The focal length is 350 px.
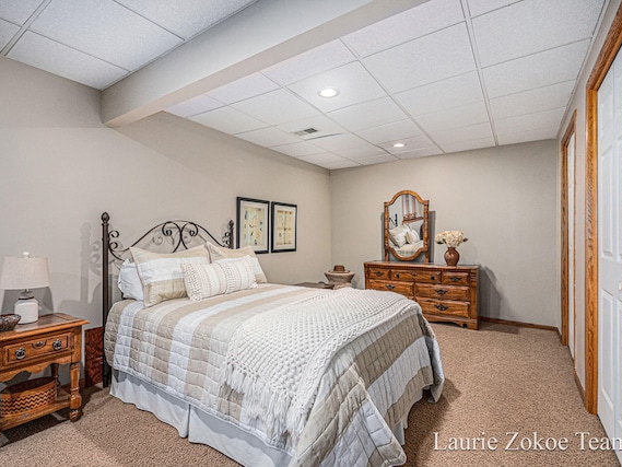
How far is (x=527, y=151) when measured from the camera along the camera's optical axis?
15.7ft

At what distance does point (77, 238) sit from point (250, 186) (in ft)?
7.17

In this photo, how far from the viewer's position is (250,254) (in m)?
3.75

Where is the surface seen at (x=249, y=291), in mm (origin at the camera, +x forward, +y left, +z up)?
(3111, 549, -515)

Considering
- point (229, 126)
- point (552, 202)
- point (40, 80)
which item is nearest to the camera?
point (40, 80)

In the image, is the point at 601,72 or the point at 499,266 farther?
the point at 499,266

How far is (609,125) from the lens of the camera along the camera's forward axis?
215 cm

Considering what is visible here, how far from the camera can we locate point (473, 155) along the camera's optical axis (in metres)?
5.14

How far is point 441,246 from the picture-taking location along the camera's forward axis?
536cm

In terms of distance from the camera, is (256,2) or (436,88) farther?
(436,88)

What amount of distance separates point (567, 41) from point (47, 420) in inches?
167

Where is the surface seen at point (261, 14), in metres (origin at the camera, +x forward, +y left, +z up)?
(1.96, 0.28, 1.22)

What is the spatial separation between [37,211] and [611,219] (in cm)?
382

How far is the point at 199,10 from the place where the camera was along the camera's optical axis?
1986 mm

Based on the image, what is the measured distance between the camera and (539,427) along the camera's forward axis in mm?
2345

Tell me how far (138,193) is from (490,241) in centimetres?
455

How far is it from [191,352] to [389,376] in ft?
3.88

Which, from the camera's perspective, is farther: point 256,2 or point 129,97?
point 129,97

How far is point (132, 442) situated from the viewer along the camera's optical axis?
6.85 feet

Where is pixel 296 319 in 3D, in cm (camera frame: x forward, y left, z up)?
(209, 9, -51)

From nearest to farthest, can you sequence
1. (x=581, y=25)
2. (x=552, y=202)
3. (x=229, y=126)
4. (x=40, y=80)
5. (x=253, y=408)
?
(x=253, y=408)
(x=581, y=25)
(x=40, y=80)
(x=229, y=126)
(x=552, y=202)

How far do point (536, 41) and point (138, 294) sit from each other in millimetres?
3315

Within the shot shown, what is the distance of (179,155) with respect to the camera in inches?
143
